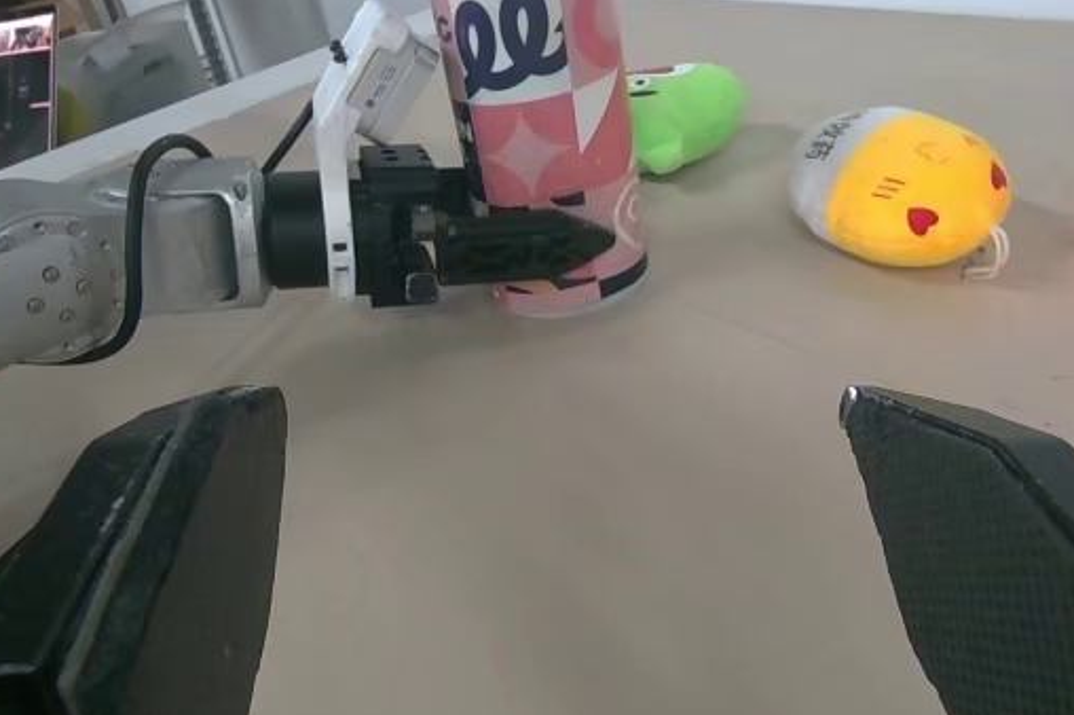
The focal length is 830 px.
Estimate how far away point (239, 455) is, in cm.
8.1
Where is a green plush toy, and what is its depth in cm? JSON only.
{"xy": [690, 111], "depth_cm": 41.9}
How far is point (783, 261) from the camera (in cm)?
34.6
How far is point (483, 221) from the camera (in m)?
0.316
